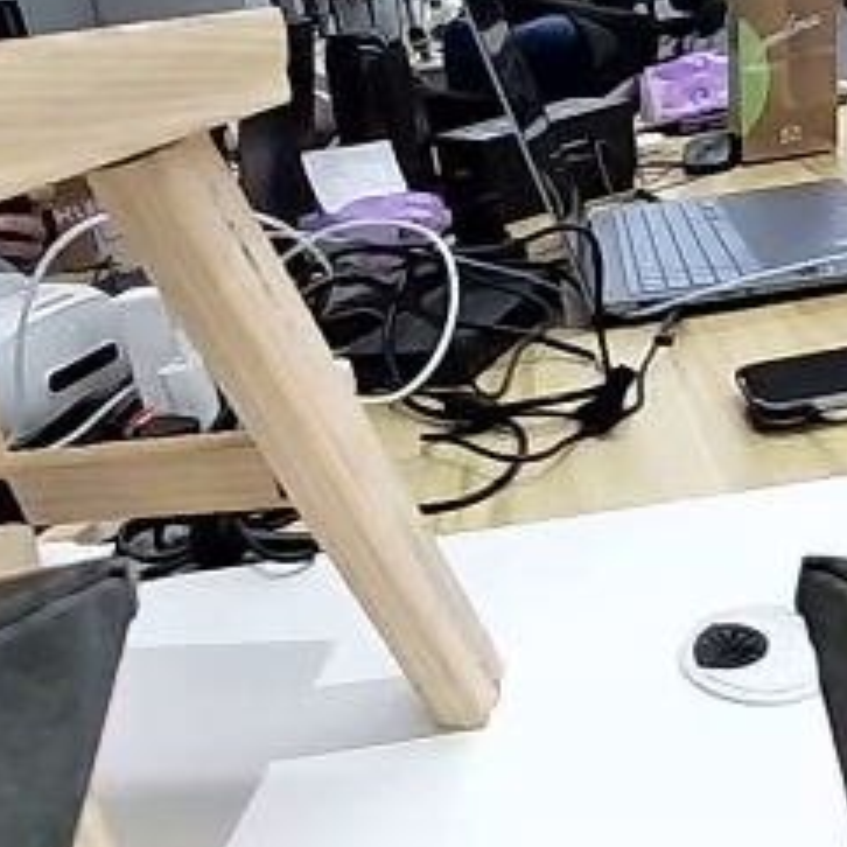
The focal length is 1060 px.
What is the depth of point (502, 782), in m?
0.334
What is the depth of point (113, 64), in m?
0.208
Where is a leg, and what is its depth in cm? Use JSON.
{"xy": [180, 211], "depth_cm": 26.0}
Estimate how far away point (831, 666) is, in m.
0.096
